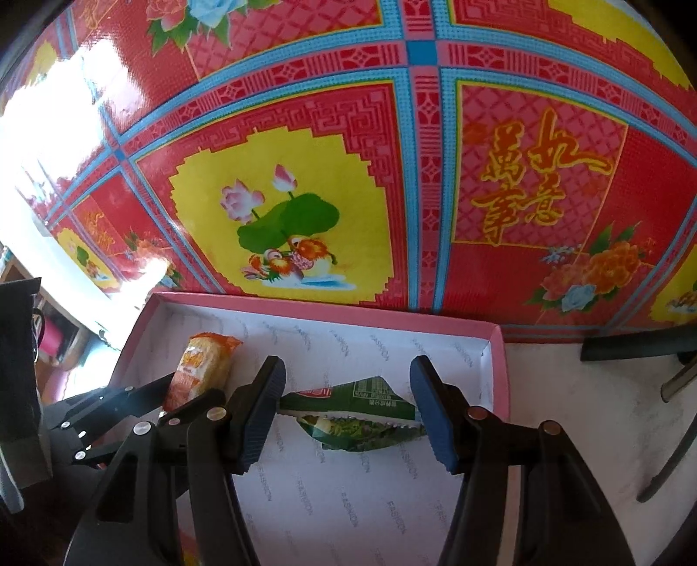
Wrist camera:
Q: The pink-rimmed box at column 330, row 311 is how far from the camera in centimeters?
A: That's 15.9 centimetres.
Q: What is the distance between the spot at pixel column 562, row 210 and the pink-rimmed box at column 330, row 311, measured point to point in centimeters?
A: approx 13.3 centimetres
Q: what is distance of the spot at pixel column 254, row 181 to the camera
(Unit: centimeters)
A: The camera is 9.8 centimetres from the spot at pixel column 254, row 181.
Q: What's the extra depth of the spot at pixel column 245, row 343 beyond the spot at pixel column 482, row 218 in centimeters?
A: It's 9.4 centimetres deeper.
Q: I need to know if the spot at pixel column 482, row 180 is closer than 5 centimetres to the camera.
A: Nope.
Q: the depth at the spot at pixel column 390, row 306 in centimeters?
A: The spot at pixel column 390, row 306 sits about 15.0 centimetres away.
Q: Range to the spot at pixel column 562, row 210 in centimeters?
A: That's 7.5 centimetres.
Q: camera to the spot at pixel column 443, row 288 distance pls
(Unit: centimeters)
A: Looks like 12.9 centimetres.
